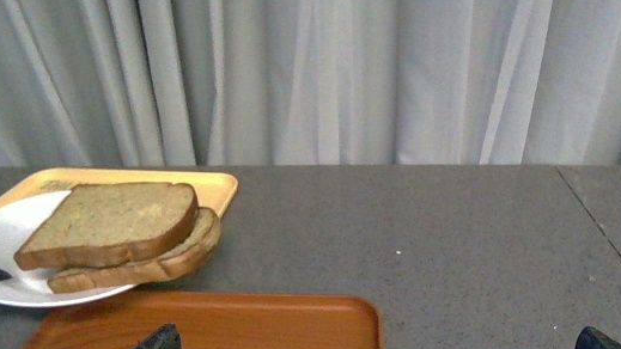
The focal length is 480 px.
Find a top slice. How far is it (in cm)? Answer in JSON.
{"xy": [111, 224], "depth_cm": 45.0}
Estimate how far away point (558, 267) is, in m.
0.498
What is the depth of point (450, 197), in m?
0.623
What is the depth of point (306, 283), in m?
0.479
